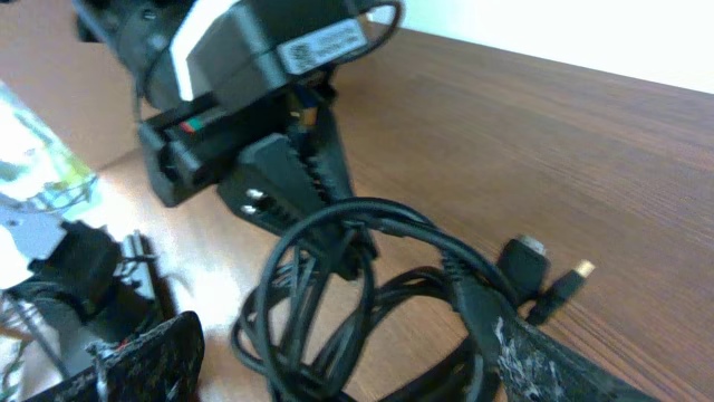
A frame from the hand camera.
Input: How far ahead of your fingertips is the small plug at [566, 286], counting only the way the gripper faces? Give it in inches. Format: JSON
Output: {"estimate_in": 1.8}
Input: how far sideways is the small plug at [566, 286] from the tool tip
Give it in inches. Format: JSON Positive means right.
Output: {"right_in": 3.3}
